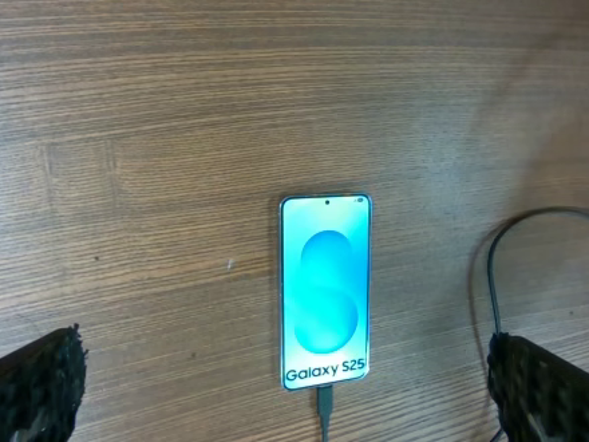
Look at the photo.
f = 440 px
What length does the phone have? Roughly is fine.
143 mm

